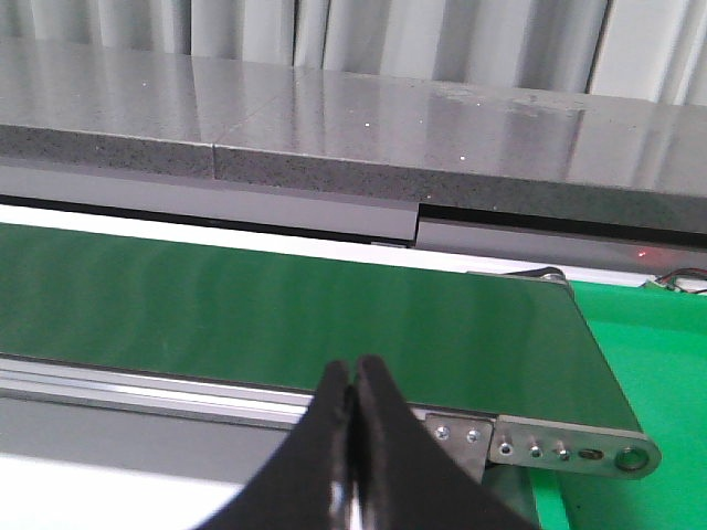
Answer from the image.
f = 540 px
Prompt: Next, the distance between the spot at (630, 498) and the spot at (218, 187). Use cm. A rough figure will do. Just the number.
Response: 49

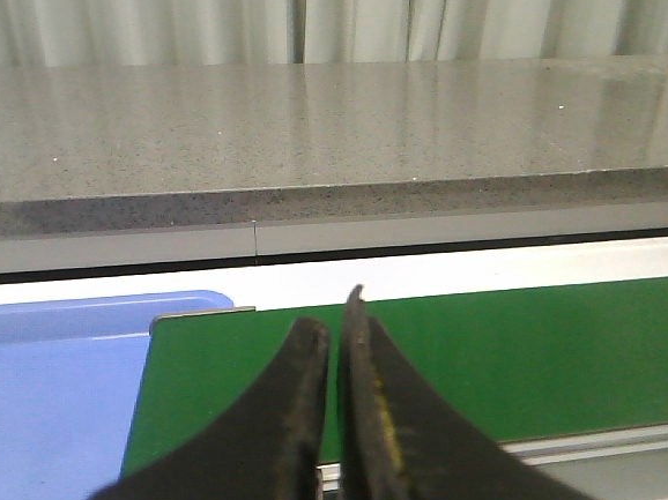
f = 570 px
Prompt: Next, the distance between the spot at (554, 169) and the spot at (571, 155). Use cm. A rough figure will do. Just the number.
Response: 6

